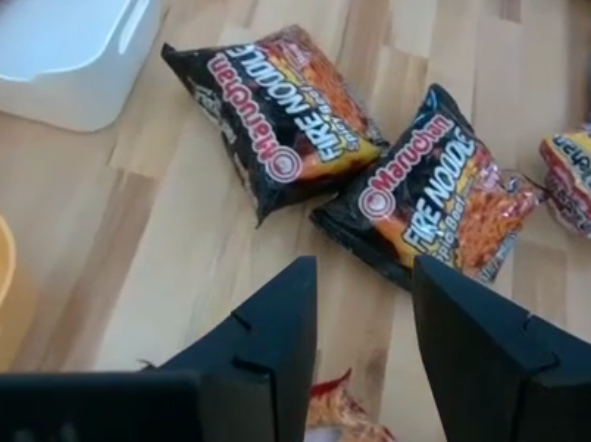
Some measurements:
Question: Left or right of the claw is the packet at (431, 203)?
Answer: right

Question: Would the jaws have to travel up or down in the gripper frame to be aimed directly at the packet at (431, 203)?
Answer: down

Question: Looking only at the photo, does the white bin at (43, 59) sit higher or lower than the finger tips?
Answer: higher

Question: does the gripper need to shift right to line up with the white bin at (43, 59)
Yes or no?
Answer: no

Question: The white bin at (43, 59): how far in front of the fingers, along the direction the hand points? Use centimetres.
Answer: 25.2 centimetres

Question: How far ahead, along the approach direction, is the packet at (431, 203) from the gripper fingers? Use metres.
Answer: 0.202 metres

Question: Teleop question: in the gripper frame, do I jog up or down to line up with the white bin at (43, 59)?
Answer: up

